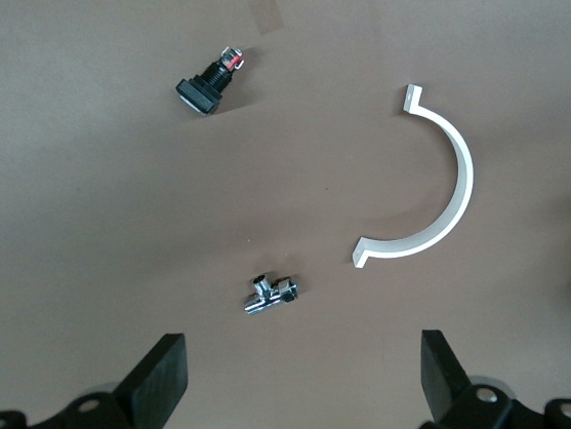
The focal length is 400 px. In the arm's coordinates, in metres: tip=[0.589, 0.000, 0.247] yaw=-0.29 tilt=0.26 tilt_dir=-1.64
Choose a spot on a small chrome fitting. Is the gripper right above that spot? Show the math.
Small chrome fitting: pixel (272, 294)
Spot straight below the gripper: (305, 169)
Offset right in the picture ≈ -0.042 m
Offset up in the picture ≈ -0.136 m
Picture right, in the arm's axes = (cos(yaw), sin(yaw)) = (cos(-0.29), sin(-0.29)) = (0.958, -0.286)
Picture up, in the arm's axes = (-sin(yaw), cos(yaw)) = (0.286, 0.958)
Move = offset right * picture right + offset up * picture up = -0.042 * (0.958, -0.286) + (-0.136) * (0.286, 0.958) = (-0.079, -0.118) m
Target = tip + move = (0.589, 0.000) + (-0.079, -0.118) = (0.510, -0.118) m
Length of the move = sqrt((-0.079)^2 + (-0.118)^2) = 0.142 m
Lined up (within 0.02 m)? 0.142 >= 0.02, so no
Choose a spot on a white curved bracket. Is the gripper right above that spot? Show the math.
White curved bracket: pixel (464, 181)
Spot straight below the gripper: (305, 169)
Offset right in the picture ≈ 0.160 m
Offset up in the picture ≈ -0.015 m
Picture right, in the arm's axes = (cos(yaw), sin(yaw)) = (cos(-0.29), sin(-0.29)) = (0.958, -0.286)
Picture up, in the arm's axes = (-sin(yaw), cos(yaw)) = (0.286, 0.958)
Move = offset right * picture right + offset up * picture up = 0.160 * (0.958, -0.286) + (-0.015) * (0.286, 0.958) = (0.149, -0.060) m
Target = tip + move = (0.589, 0.000) + (0.149, -0.060) = (0.738, -0.060) m
Length of the move = sqrt(0.149^2 + (-0.060)^2) = 0.161 m
Lined up (within 0.02 m)? 0.161 >= 0.02, so no
